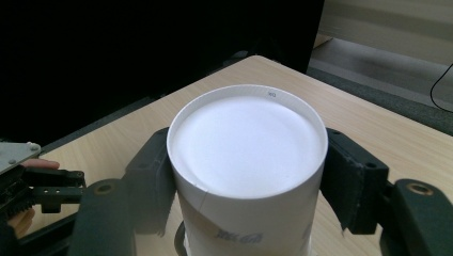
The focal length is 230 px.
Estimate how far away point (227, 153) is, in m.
0.080
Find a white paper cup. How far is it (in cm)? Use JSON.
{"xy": [247, 137], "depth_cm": 8.4}
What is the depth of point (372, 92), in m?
1.578
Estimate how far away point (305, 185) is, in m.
0.069
